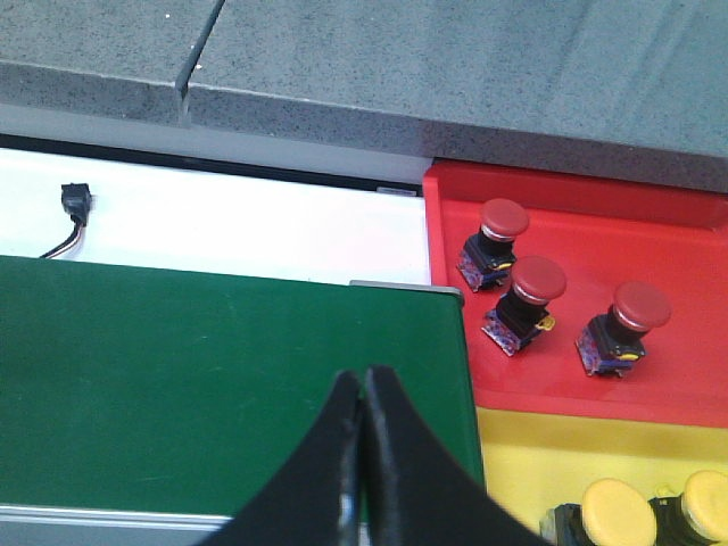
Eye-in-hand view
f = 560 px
Operator: What move in the plane normal to the approach direction makes the tool tip face the yellow button at pixel (618, 518) head-on, in inches?
Robot: 4.9 to the right; 5.9 down
Operator: In which lateral direction, left or right, does the yellow tray at pixel (542, 460) sit relative to the gripper?
Robot: right
Operator: Vertical misalignment, gripper frame, to the yellow tray at pixel (542, 460): how much and which way, in inches?
Robot: 7.4 down
Operator: After going 21 inches forward, am I still short of the yellow tray at pixel (542, 460)? (Y/N)
Robot: N
Operator: I need the approach-axis distance from the fingertips to the yellow button at pixel (618, 518). I need it in inches. Leave out the unit.
Robot: 4.8
